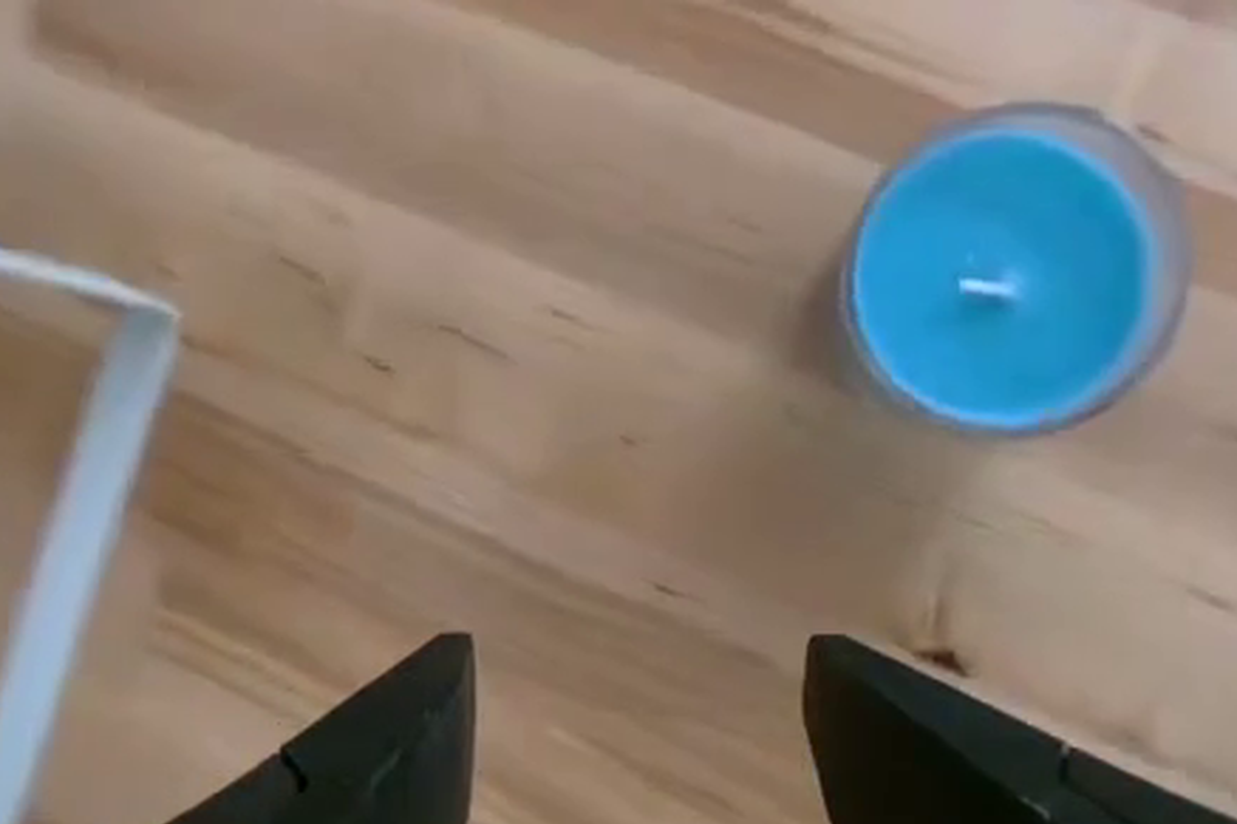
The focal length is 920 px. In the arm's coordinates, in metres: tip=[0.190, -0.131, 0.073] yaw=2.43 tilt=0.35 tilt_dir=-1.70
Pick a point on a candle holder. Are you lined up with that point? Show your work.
Candle holder: pixel (1020, 253)
Where the gripper would land: (696, 571)
Offset right in the image: about 0.052 m
Offset up in the image: about 0.057 m
Image right, in the arm's axes = (cos(yaw), sin(yaw)) = (cos(2.43), sin(2.43)) = (-0.757, 0.653)
Image up, in the arm's axes = (-sin(yaw), cos(yaw)) = (-0.653, -0.757)
Move = offset right * image right + offset up * image up = 0.052 * (-0.757, 0.653) + 0.057 * (-0.653, -0.757) = (-0.077, -0.009) m
Goal = tip + move = (0.190, -0.131) + (-0.077, -0.009) = (0.113, -0.140) m
Distance to move = sqrt((-0.077)^2 + (-0.009)^2) = 0.078 m
Lined up (within 0.02 m)? 0.078 >= 0.02, so no
